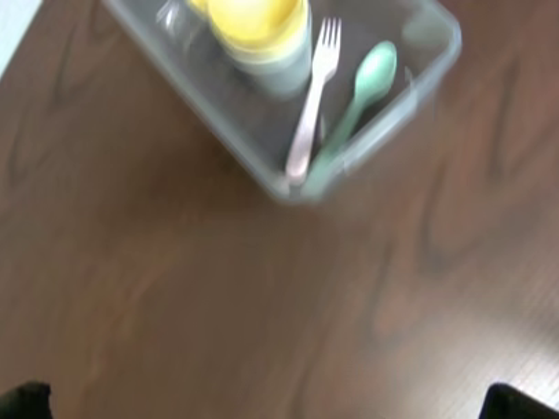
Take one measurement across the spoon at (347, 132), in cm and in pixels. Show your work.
Actual span: about 15.1 cm
Opposite edges: (322, 182), (392, 43)
Span in pixels = sqrt((392 - 322)^2 + (182 - 43)^2) = 156 px
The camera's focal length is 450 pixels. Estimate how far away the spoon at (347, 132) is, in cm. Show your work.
Distance from the camera = focal length * actual span / span in pixels = 450 * 15.1 / 156 = 43.6 cm
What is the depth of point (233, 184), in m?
0.477
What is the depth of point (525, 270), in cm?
39.0
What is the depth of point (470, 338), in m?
0.400
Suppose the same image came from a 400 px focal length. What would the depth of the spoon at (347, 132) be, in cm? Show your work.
Distance from the camera = focal length * actual span / span in pixels = 400 * 15.1 / 156 = 38.7 cm
